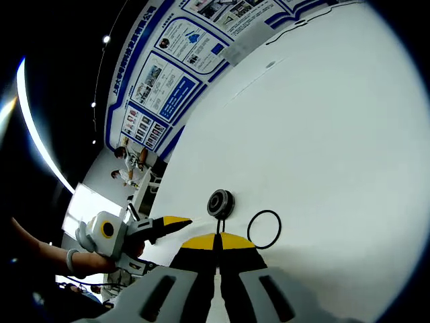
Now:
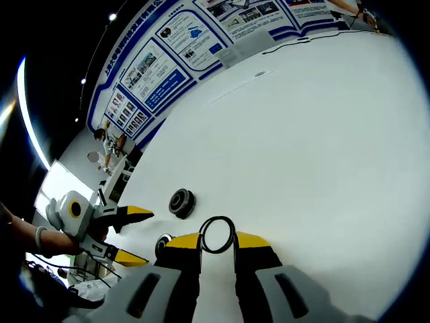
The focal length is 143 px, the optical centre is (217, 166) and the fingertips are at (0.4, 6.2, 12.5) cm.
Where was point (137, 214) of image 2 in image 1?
[174, 223]
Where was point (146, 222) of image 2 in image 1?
[185, 230]
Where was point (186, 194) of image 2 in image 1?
[224, 194]
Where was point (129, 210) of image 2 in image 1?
[165, 221]
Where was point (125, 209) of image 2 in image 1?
[161, 220]
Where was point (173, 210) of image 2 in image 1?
[213, 213]
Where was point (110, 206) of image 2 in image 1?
[144, 220]
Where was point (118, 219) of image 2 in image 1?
[154, 231]
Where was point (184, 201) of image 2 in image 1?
[223, 202]
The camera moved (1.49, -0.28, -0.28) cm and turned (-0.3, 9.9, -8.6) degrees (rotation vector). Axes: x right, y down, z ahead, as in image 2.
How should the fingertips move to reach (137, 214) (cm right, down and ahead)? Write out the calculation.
Same point in image 1: (174, 223)
Lens distortion: too large to triangulate
Depth ≈ 20.2 cm
Right of the camera ≈ -13.5 cm
Down from the camera ≈ 8.0 cm
From the fingertips = (right, down, depth) - fingertips = (-13.5, 8.0, 20.2) - (0.4, 6.2, 12.5) = (-13.9, 1.8, 7.7) cm
If I closed now, would that point be between the fingertips? no
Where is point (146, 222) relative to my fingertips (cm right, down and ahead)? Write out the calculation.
Same point in image 1: (185, 230)
Lens distortion: too large to triangulate
Depth ≈ 25.9 cm
Right of the camera ≈ -15.0 cm
Down from the camera ≈ 11.9 cm
From the fingertips = (right, down, depth) - fingertips = (-15.0, 11.9, 25.9) - (0.4, 6.2, 12.5) = (-15.4, 5.7, 13.4) cm
If I closed now, would that point be between the fingertips? no
